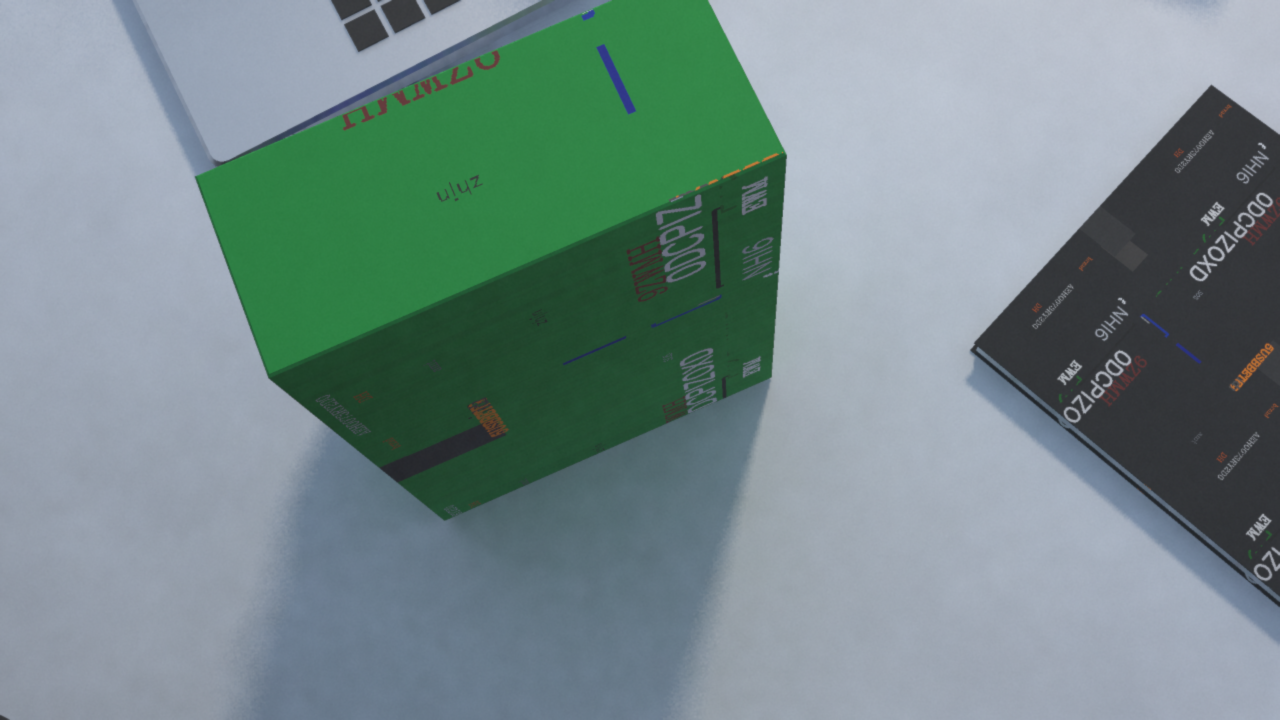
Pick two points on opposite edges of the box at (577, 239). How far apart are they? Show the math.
Real size ≈ 15.2 cm
Edge pixels: (266, 371), (785, 152)
Size in the image = √((785 − 266)² + (371 − 152)²) = 563 px
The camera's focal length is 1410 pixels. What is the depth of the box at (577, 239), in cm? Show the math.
Depth = focal length × real size / size in the image = 1410 × 15.2 / 563 = 38.1 cm
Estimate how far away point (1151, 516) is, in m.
0.582
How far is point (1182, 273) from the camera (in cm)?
59.7
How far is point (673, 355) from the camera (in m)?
0.517
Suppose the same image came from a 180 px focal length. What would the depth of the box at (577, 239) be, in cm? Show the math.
Depth = focal length × real size / size in the image = 180 × 15.2 / 563 = 4.9 cm
